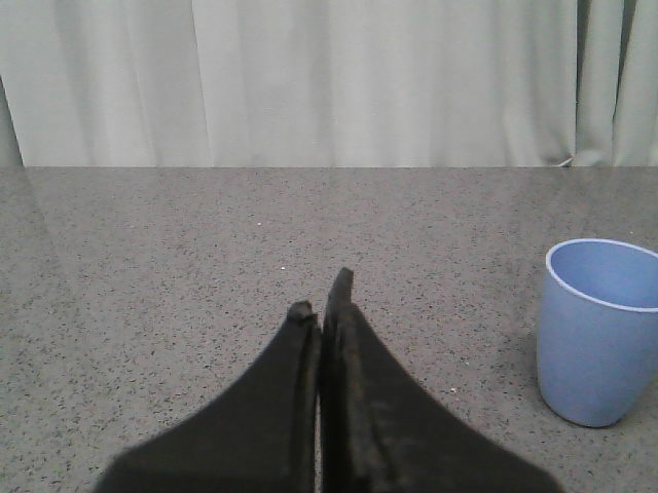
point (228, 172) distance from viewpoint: 74.8 cm
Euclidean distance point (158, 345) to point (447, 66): 50.6 cm
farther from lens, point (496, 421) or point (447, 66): point (447, 66)
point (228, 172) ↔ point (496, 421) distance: 52.9 cm
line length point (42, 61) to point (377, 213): 51.3 cm
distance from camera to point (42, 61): 70.7 cm
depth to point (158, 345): 41.0 cm
